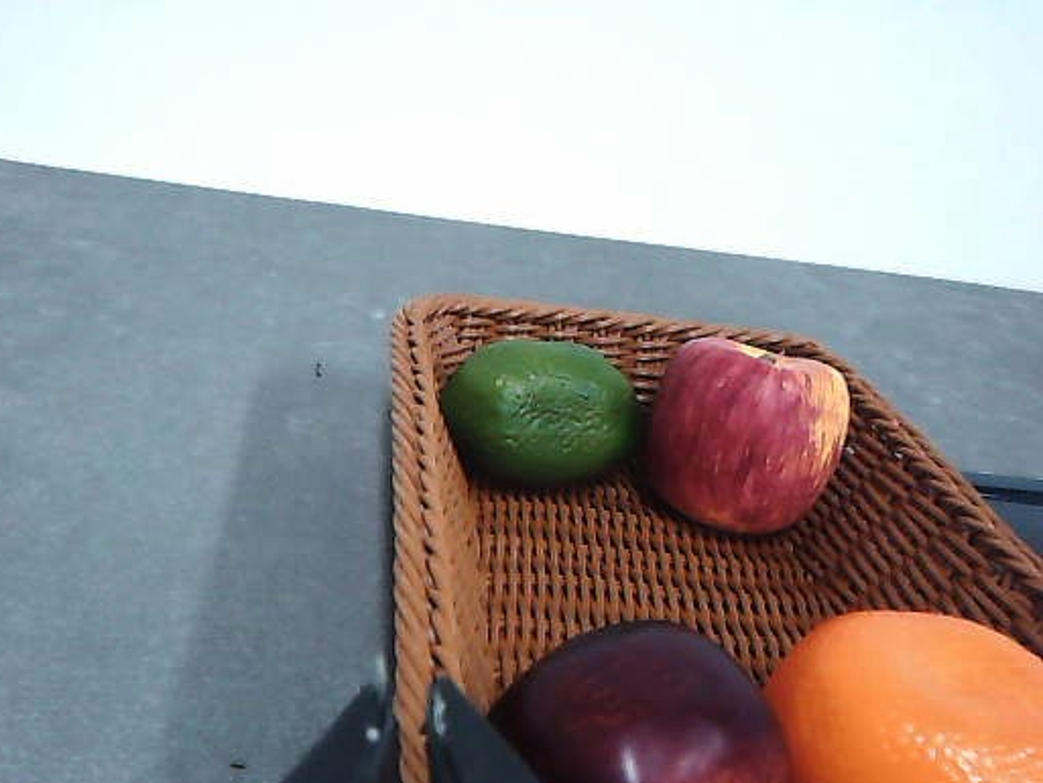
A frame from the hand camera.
**If the goal is to get the apple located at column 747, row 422 farther from the photo's vertical midline, should I tap its right or left side?**
left

**To widen the gap between the lime-green fruit located at column 539, row 411 and the orange fruit located at column 909, row 712 by moving only the orange fruit located at column 909, row 712, should it be shoved right or left in the image?**
right

**A tool is carried from the lime-green fruit located at column 539, row 411 straight over to the apple. Does it head left or right in the picture?**
right

**Raising the minimum range of a depth filter until one of the orange fruit located at column 909, row 712 or the apple is dropped, which goes first?**
the orange fruit

**If objects in the photo were listed from top to bottom, which of the orange fruit located at column 909, row 712 or the apple would come later?**
the orange fruit

**Turning the image 90 degrees counterclockwise, in which half would the orange fruit located at column 909, row 712 land, top or bottom?**
top

